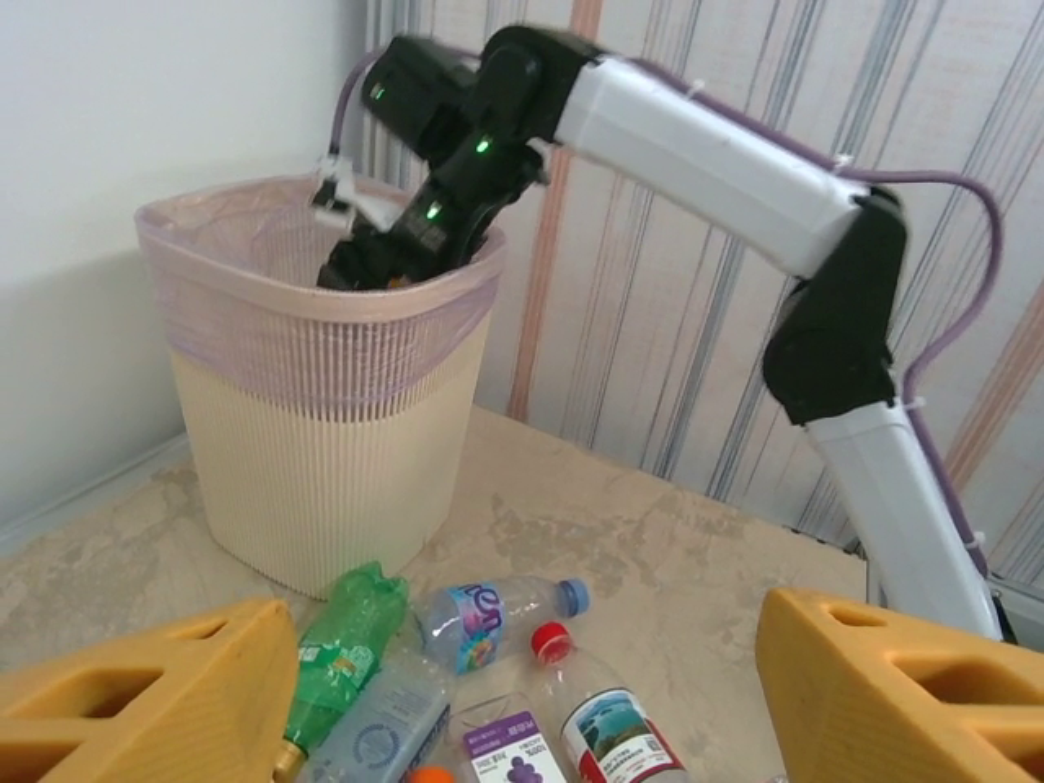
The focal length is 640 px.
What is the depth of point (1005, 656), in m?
0.068
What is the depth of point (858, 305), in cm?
36.2
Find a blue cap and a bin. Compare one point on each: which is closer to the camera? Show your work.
Blue cap: at (575, 591), depth ≈ 56.4 cm
Bin: at (328, 398), depth ≈ 43.4 cm
Comparison: 43.4 < 56.4
Closer to the camera: bin
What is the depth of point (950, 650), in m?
0.070
